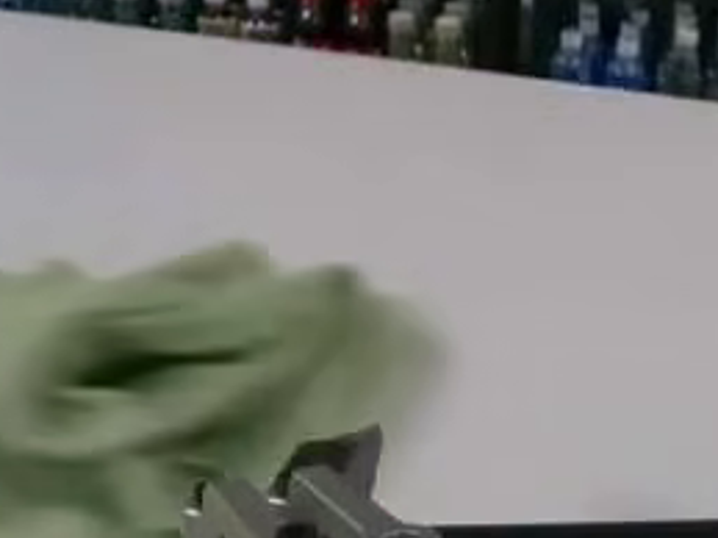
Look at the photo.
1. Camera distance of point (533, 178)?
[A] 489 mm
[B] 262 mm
A
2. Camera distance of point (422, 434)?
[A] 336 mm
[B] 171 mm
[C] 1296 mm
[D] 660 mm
A
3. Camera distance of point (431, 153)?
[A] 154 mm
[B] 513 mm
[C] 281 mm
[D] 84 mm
B
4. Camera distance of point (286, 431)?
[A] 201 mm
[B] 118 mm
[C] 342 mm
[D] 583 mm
C
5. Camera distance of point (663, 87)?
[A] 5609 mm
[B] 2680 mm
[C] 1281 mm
C
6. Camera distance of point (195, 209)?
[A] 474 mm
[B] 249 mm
A
